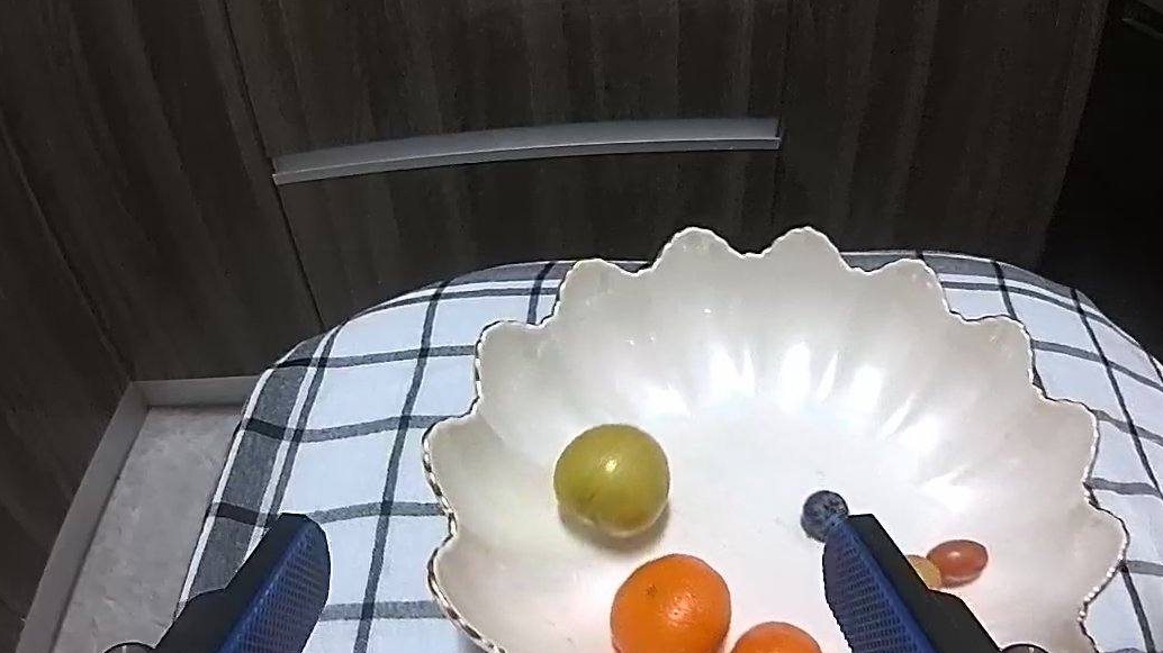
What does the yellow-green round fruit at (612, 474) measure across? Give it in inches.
1.8 inches

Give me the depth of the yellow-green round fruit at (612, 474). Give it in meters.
0.268 meters

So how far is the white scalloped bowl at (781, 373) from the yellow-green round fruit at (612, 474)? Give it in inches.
5.1 inches

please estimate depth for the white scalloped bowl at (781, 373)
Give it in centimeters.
35.1 centimeters

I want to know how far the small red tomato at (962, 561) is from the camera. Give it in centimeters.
25.0 centimeters

